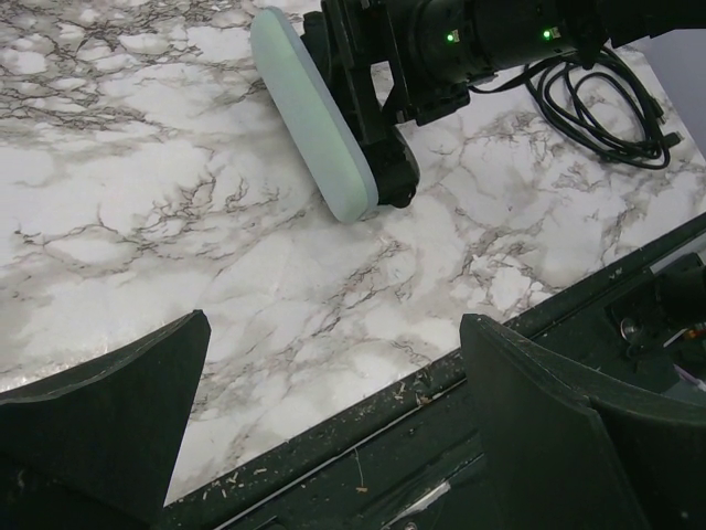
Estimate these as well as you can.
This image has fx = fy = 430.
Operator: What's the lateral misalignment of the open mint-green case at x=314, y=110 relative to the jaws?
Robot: Roughly 2.4 cm to the left for the open mint-green case at x=314, y=110.
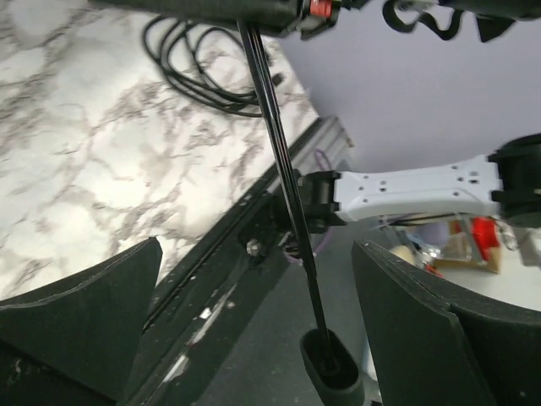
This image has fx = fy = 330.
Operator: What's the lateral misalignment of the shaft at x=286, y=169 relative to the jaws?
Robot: Roughly 1.3 cm to the right for the shaft at x=286, y=169.
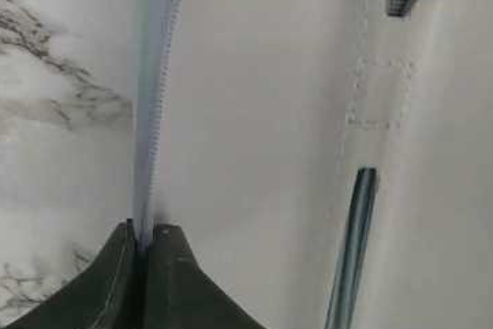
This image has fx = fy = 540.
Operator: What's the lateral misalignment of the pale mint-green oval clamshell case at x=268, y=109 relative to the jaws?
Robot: Roughly 3.5 cm to the right for the pale mint-green oval clamshell case at x=268, y=109.
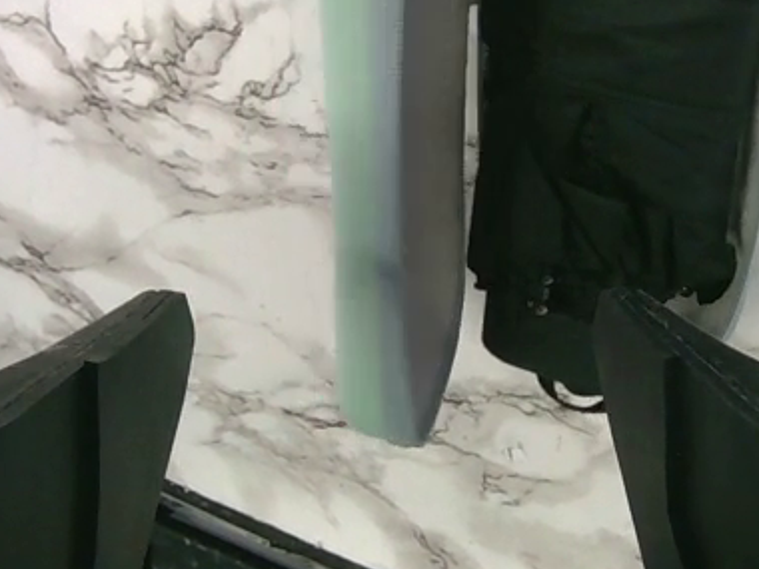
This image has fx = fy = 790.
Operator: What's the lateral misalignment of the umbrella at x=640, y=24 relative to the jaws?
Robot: Roughly 5.7 cm to the right for the umbrella at x=640, y=24.
